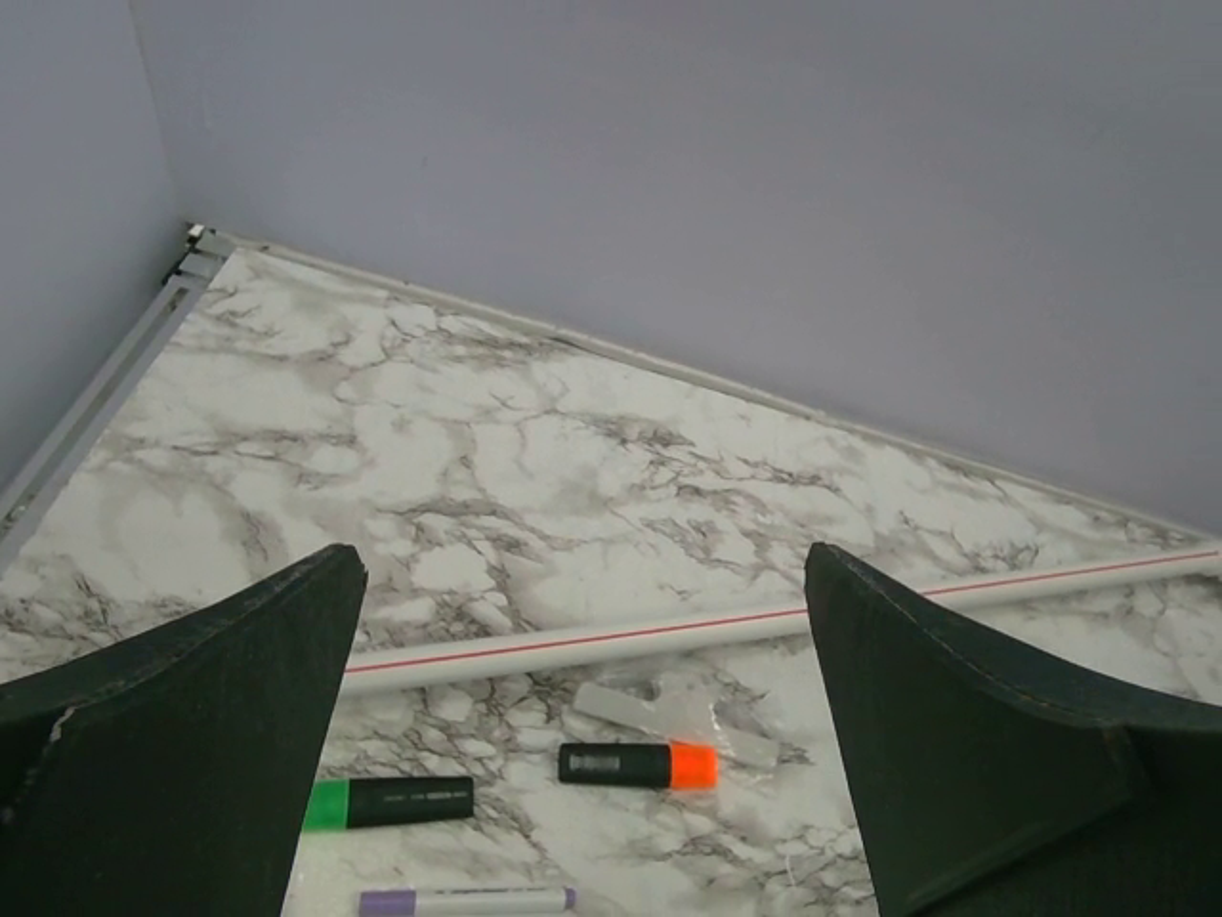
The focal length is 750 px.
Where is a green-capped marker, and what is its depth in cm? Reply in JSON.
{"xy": [388, 803], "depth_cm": 43.4}
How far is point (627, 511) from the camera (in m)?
0.610
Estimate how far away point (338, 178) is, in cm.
61.5
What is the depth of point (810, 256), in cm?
60.6
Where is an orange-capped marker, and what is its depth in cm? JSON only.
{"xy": [636, 765], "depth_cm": 48.4}
